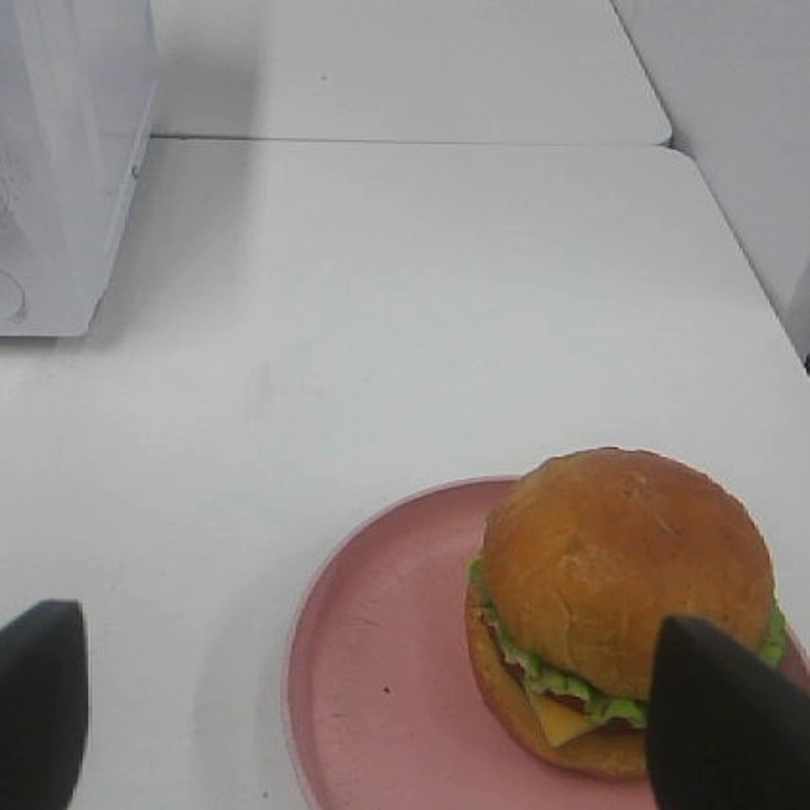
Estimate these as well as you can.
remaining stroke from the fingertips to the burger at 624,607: 0.17 meters
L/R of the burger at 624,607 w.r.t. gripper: Right
